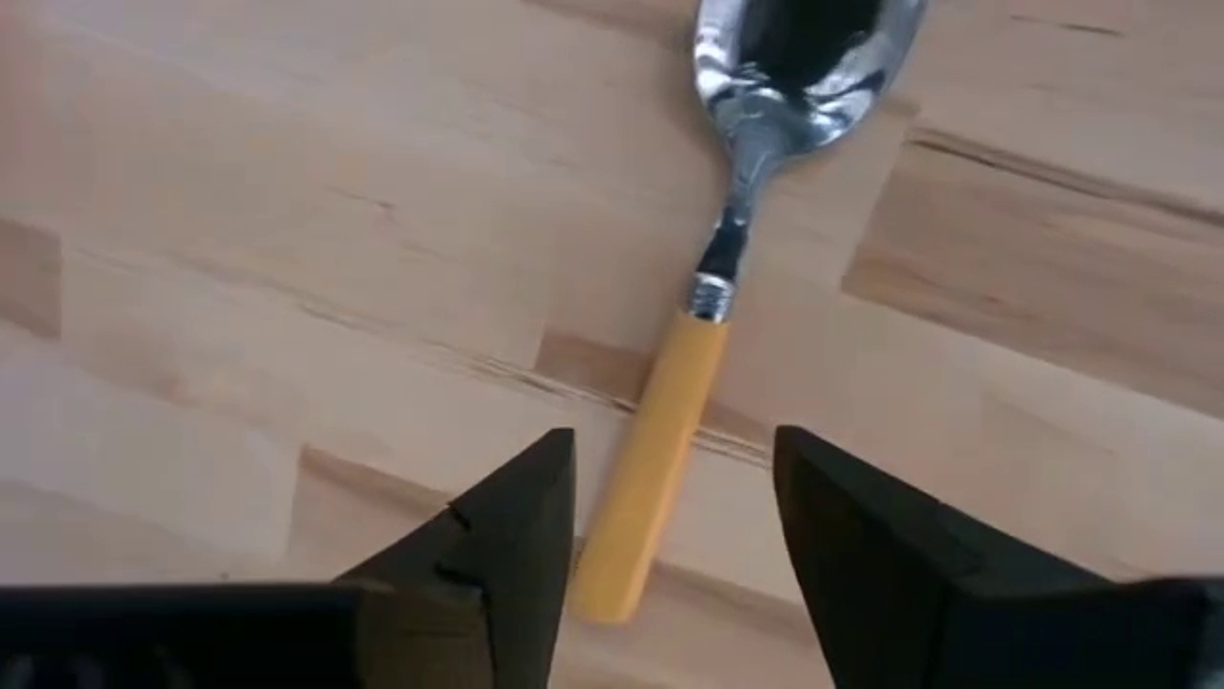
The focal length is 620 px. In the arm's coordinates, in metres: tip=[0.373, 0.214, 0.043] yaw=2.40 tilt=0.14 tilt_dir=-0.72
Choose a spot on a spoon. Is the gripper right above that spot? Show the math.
Spoon: pixel (796, 58)
Spot straight below the gripper: (691, 354)
Error right in the image ~ 0.019 m
Error up in the image ~ 0.066 m
Image right, in the arm's axes = (cos(yaw), sin(yaw)) = (cos(2.40), sin(2.40)) = (-0.737, 0.675)
Image up, in the arm's axes = (-sin(yaw), cos(yaw)) = (-0.675, -0.737)
Move = error right * image right + error up * image up = 0.019 * (-0.737, 0.675) + 0.066 * (-0.675, -0.737) = (-0.059, -0.036) m
Goal = tip + move = (0.373, 0.214) + (-0.059, -0.036) = (0.314, 0.178) m
Length of the move = sqrt((-0.059)**2 + (-0.036)**2) = 0.069 m
Lined up (within 0.02 m)? 0.069 >= 0.02, so no
